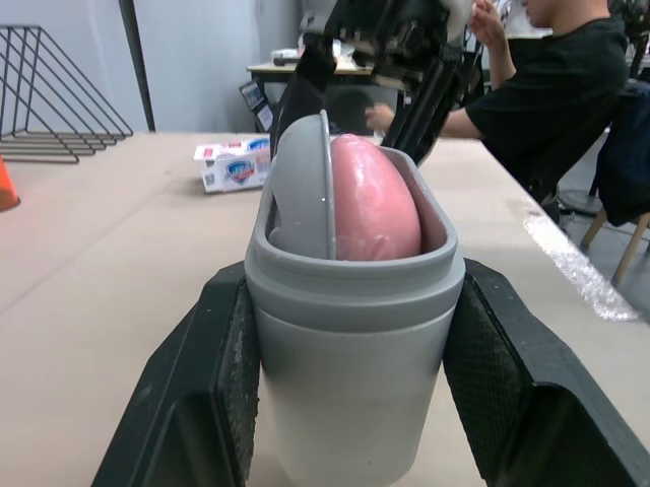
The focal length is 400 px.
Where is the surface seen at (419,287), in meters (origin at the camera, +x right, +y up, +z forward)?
(0.015, -0.007, 0.066)

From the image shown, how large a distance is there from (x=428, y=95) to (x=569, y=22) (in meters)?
0.96

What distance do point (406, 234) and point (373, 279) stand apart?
1.9 centimetres

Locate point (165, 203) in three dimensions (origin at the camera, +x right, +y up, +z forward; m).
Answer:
(-0.168, 0.041, 0.410)

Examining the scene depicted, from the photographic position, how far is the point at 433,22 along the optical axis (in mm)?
182

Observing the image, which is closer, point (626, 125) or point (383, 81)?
point (383, 81)

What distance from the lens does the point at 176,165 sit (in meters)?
0.52

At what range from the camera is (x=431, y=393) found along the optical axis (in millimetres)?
87

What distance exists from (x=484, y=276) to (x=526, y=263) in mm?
257

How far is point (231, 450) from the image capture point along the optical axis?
0.193ft

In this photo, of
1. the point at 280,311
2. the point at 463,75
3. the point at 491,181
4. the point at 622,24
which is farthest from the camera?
the point at 622,24

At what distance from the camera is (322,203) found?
0.234 feet

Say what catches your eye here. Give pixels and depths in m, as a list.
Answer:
- pink soap [370,203]: 0.075 m
- case [350,335]: 0.065 m

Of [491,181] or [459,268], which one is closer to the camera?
[459,268]

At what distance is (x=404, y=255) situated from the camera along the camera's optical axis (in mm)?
77

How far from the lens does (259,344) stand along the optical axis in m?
0.08

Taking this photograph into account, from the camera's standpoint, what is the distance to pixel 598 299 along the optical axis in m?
0.26

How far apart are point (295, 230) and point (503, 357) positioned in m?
0.04
